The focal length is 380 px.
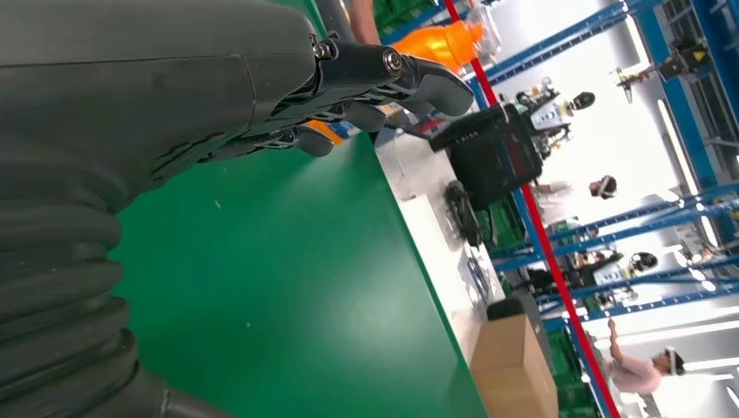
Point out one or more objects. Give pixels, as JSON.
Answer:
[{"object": "upright bottle", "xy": [444, 43]}]

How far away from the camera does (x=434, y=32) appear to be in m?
0.472

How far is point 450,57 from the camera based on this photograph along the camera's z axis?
47.5 cm
